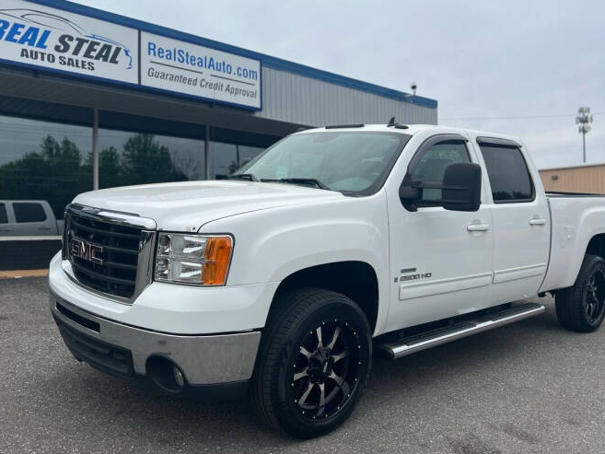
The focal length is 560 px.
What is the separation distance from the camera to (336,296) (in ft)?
10.9

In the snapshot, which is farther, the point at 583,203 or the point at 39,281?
the point at 39,281

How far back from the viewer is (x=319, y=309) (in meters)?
3.17

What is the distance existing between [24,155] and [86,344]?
27.6 feet

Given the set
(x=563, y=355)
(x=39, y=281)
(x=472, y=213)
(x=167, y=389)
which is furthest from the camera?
(x=39, y=281)

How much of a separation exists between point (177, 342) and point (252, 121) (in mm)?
9957

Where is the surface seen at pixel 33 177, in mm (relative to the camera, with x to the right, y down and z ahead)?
(-4967, -922, 10449)

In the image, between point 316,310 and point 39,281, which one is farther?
point 39,281

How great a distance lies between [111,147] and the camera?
11.4 meters

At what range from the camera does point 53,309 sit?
12.0 ft

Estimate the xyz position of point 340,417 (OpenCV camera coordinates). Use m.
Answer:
(0.22, 1.12, 3.37)

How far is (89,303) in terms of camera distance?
316 centimetres

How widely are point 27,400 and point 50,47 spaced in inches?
260

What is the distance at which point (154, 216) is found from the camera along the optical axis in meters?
2.96

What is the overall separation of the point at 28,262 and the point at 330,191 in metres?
8.13

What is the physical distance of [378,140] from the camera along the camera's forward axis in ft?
13.6

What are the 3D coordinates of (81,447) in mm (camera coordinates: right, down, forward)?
(-1196, 1190, 3111)

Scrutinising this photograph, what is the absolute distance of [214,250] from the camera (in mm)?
2824

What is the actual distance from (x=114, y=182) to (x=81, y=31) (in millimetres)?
3318

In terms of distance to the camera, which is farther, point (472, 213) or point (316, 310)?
point (472, 213)

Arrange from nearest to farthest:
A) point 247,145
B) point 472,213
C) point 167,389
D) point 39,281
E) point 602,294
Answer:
point 167,389 < point 472,213 < point 602,294 < point 39,281 < point 247,145

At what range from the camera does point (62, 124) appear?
10.8 meters

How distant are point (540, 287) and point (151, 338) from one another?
3747 mm
